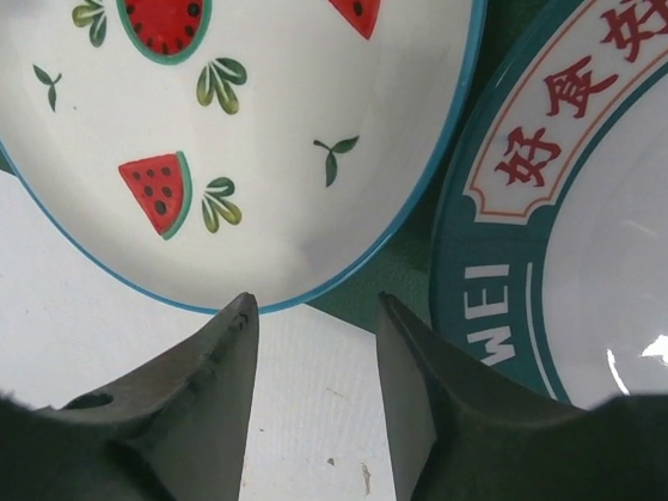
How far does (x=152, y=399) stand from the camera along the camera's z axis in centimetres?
7.5

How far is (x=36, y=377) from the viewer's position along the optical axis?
317 millimetres

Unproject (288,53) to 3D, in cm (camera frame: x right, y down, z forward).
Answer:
(-1.3, -5.8, 15.1)

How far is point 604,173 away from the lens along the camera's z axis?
0.125 meters

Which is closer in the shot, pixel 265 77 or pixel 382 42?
pixel 382 42

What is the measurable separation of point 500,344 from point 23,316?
27.6 centimetres

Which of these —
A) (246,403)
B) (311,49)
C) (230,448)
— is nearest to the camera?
(230,448)

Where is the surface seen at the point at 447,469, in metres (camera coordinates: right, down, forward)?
(0.015, 0.029, 0.068)

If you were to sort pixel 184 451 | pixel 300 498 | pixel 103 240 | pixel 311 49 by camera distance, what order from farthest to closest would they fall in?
pixel 300 498, pixel 103 240, pixel 311 49, pixel 184 451

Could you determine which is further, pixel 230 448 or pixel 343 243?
pixel 343 243

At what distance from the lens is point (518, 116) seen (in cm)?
11.8

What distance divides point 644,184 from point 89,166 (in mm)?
193

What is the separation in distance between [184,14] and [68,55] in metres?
0.061

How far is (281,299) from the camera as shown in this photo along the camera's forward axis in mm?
171

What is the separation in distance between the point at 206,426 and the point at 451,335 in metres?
0.082

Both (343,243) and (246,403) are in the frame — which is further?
(343,243)

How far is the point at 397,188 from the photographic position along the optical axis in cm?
13.9

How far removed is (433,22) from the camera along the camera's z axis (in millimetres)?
128

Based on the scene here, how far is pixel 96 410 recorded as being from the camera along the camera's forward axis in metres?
0.067

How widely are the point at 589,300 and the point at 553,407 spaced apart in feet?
0.251

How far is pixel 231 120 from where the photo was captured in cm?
16.9

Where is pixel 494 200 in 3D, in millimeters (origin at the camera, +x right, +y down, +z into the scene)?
(40, -12, 129)

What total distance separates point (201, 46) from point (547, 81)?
10.8 centimetres
